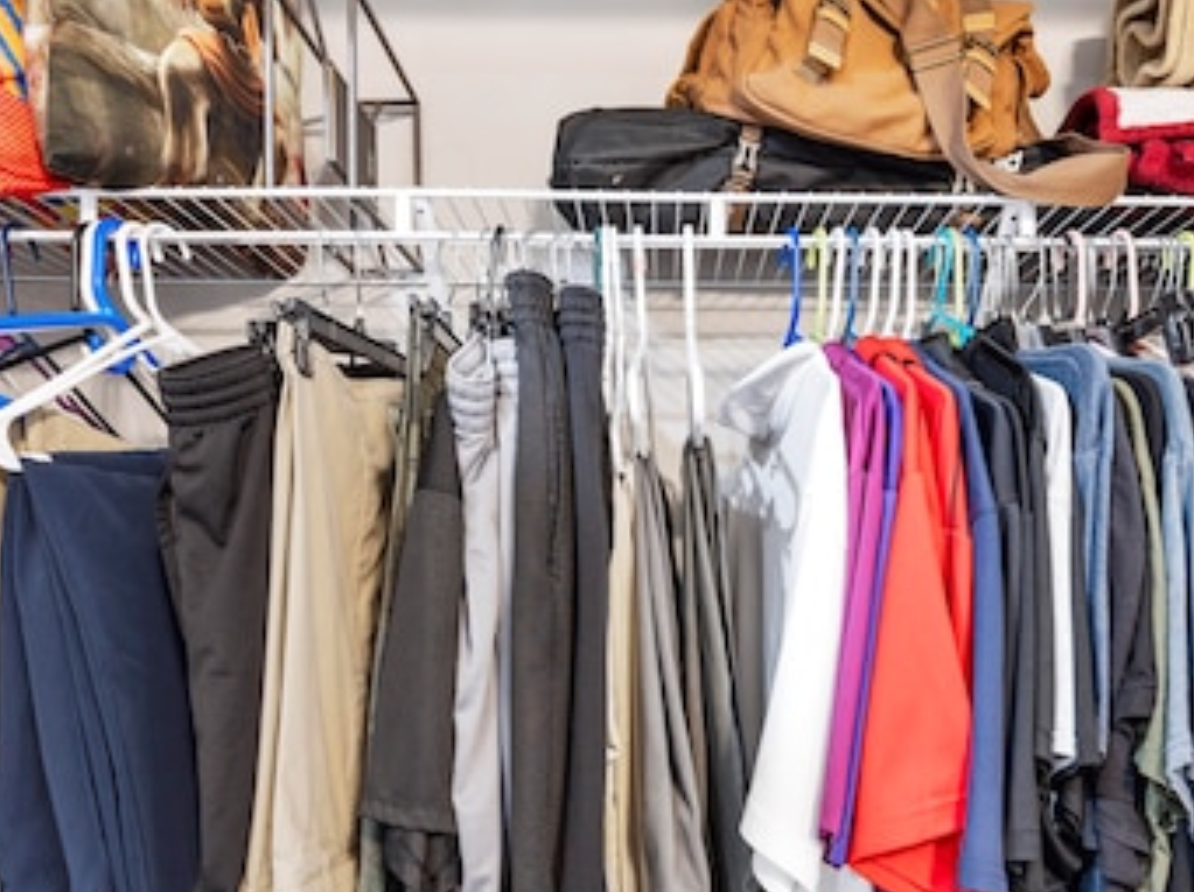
In this image, the depth of the black bag on shelf is roughly 45.0 inches.
